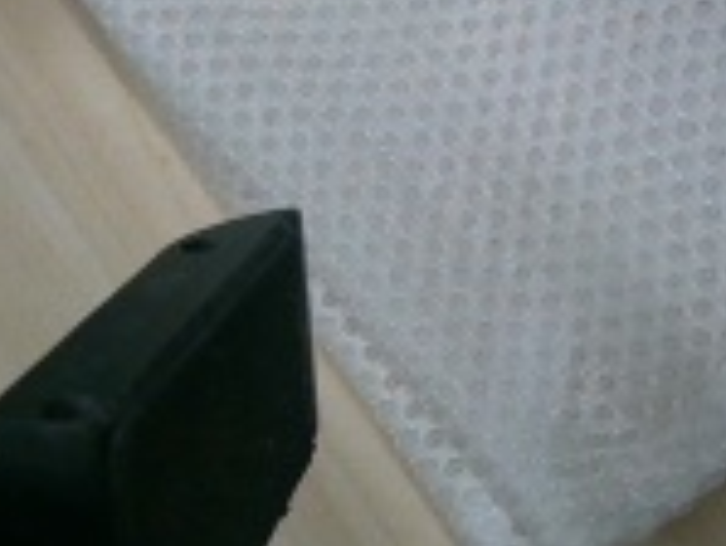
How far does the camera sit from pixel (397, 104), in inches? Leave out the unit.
6.3

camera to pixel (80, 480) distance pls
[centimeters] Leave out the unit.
7.0

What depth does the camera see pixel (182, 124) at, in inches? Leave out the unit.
6.8

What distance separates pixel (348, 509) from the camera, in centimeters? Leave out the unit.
16.0

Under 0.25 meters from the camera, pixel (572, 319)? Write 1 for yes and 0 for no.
1

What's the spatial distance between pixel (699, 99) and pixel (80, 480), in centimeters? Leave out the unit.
10.4

